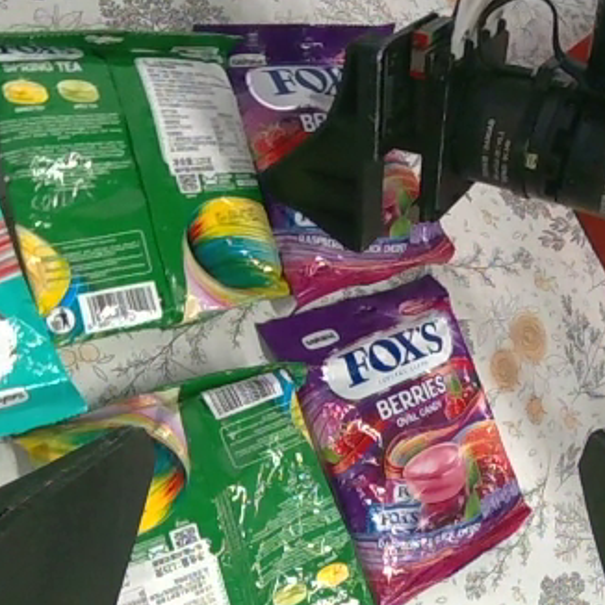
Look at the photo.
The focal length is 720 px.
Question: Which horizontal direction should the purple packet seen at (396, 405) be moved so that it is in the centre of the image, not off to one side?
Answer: left

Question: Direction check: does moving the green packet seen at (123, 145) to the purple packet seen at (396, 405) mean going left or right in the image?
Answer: right

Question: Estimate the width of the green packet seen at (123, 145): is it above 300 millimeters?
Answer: no

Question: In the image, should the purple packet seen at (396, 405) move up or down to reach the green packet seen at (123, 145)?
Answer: up

